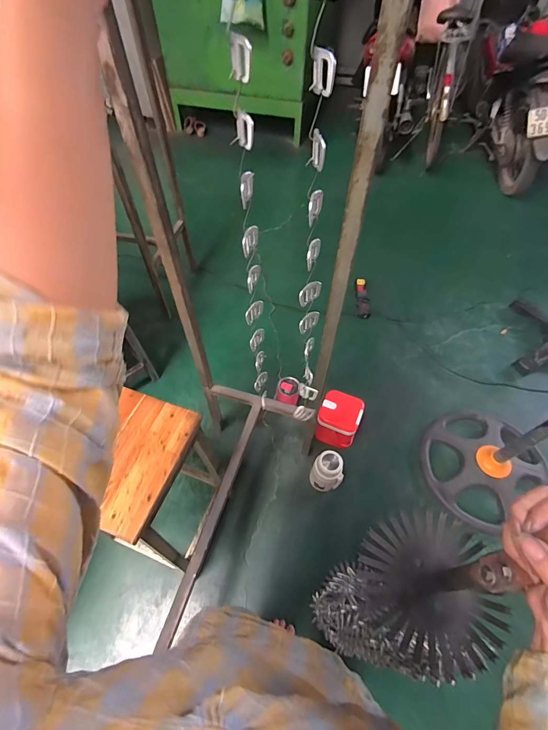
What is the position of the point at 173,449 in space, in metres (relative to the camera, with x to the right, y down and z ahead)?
(-0.223, 0.188, 0.781)

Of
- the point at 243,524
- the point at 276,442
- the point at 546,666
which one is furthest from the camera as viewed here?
the point at 276,442

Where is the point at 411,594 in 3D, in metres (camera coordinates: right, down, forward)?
(0.200, 0.334, 0.507)

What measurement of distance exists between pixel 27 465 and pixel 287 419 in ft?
4.156

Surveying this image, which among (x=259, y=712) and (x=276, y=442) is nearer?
(x=259, y=712)

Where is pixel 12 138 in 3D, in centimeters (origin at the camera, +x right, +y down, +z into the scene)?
(-13.3, -11.5, 18.3)

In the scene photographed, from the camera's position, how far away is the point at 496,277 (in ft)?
6.804

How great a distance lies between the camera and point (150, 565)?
116.2cm

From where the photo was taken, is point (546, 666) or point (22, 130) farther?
point (546, 666)

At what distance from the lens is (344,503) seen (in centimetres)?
131.1

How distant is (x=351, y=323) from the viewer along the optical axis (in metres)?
1.615

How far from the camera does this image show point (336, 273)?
65.8 cm

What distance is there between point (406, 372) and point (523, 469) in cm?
59.1

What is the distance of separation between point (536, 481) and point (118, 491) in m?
1.506

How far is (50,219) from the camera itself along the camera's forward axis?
0.674 ft

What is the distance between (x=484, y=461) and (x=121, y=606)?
1.309 m

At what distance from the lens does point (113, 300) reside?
254 mm

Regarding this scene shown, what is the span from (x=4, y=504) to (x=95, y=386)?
0.274ft

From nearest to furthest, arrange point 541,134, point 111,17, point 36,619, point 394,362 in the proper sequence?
point 36,619 < point 111,17 < point 394,362 < point 541,134

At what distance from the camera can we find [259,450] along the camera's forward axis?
1.399 m

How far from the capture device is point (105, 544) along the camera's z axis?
114.7 cm

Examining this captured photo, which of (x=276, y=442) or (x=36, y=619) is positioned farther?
(x=276, y=442)

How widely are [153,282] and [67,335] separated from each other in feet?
4.895
